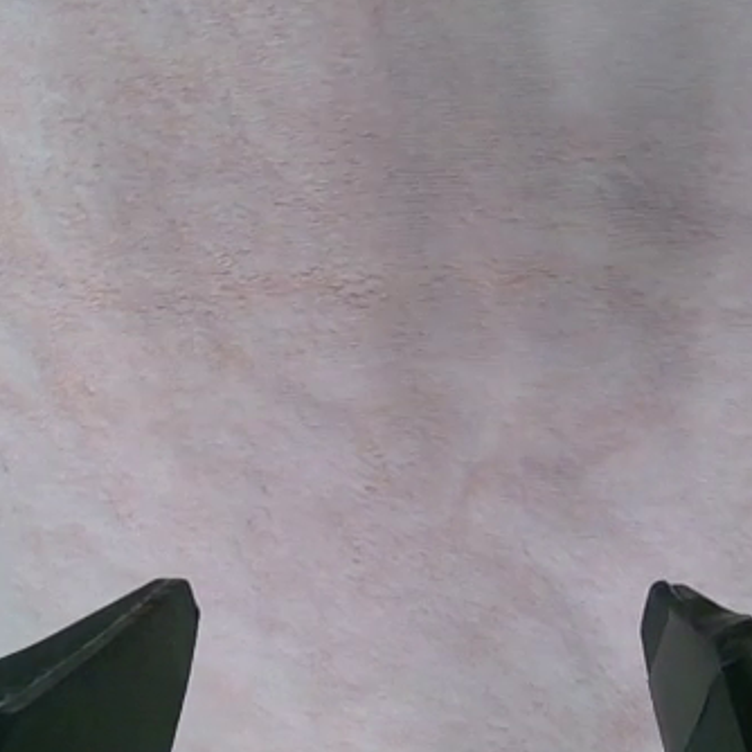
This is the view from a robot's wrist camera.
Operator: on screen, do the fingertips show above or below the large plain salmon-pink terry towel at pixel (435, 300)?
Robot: below
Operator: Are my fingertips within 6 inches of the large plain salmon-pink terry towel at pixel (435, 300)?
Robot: yes
